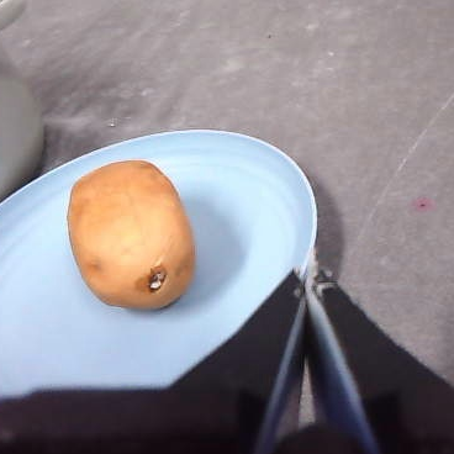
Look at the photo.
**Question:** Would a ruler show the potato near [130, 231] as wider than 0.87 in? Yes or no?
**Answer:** yes

